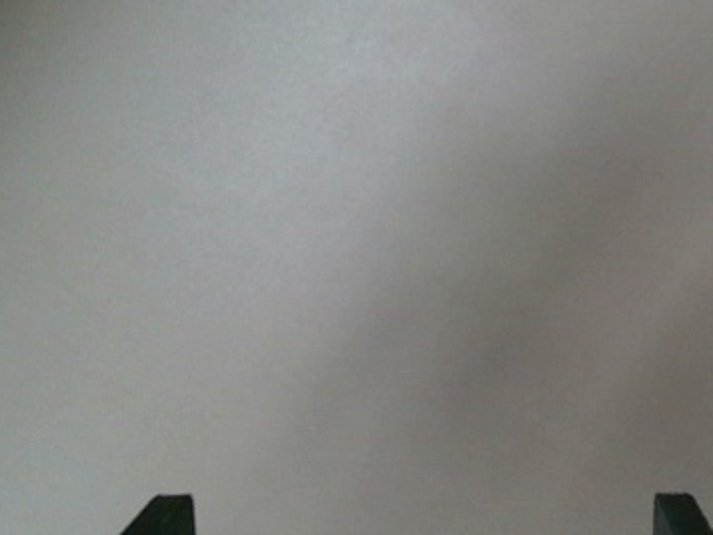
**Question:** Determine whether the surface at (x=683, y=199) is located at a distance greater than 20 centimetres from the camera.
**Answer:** Yes.

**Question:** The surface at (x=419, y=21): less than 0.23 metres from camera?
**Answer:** No.

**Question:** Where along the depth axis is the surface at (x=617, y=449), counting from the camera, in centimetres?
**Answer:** 50.5 centimetres.

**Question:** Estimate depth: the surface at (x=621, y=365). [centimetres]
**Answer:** 49.4 centimetres.

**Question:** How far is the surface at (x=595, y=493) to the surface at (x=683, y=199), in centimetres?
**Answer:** 20.5 centimetres.

